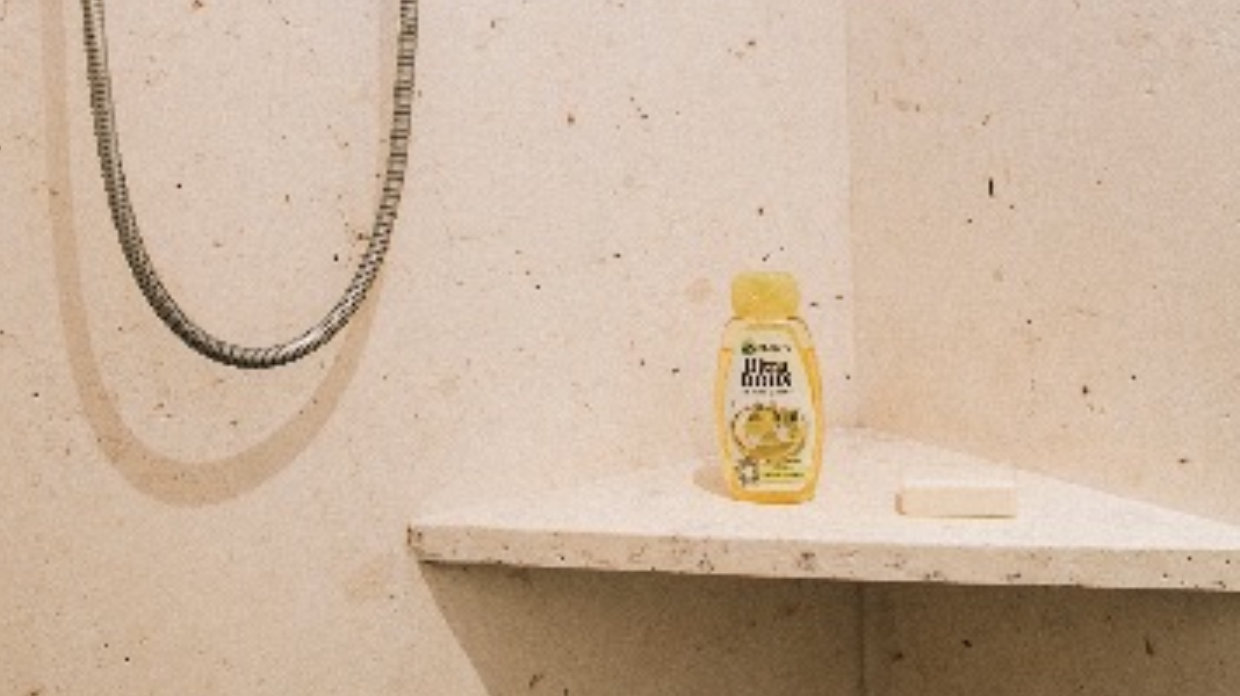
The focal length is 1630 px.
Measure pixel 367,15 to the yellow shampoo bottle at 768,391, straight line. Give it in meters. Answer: Around 0.44 m.
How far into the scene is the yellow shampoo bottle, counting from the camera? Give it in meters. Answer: Around 1.28 m.
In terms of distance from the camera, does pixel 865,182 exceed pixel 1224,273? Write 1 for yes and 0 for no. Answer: 1
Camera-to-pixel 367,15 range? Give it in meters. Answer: Around 1.30 m.
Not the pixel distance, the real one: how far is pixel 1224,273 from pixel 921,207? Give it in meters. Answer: Around 0.30 m.
